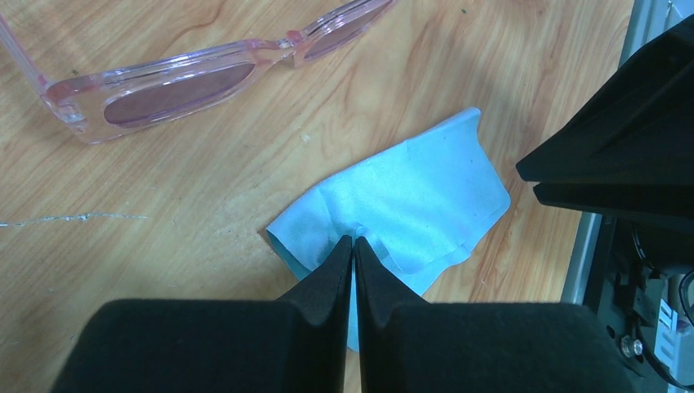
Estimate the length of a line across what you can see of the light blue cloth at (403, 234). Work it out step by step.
Physical size ≈ 7.0 cm
Endpoints: (366, 159), (429, 285)
Size in pixels = √((429 - 366)² + (285 - 159)²) = 141 px
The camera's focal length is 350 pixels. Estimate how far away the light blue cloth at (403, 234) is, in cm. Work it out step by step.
Distance = focal length · physical size / size in pixels = 350 · 7.0 / 141 = 17.4 cm
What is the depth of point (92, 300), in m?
0.11
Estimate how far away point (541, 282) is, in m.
0.22
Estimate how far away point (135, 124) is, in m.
0.12
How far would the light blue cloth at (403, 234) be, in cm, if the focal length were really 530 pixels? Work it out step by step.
Distance = focal length · physical size / size in pixels = 530 · 7.0 / 141 = 26.3 cm
